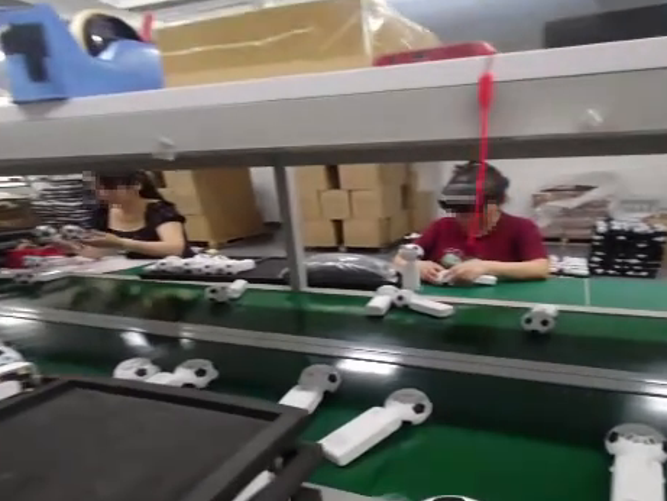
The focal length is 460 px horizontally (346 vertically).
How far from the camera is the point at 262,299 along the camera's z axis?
150.4 cm

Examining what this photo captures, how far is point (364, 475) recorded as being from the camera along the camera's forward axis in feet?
1.556

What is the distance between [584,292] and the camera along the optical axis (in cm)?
117.7

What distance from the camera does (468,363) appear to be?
0.757m

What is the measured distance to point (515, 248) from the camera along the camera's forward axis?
1.464m

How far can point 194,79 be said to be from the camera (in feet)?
1.503

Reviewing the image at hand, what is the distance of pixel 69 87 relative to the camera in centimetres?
46.0
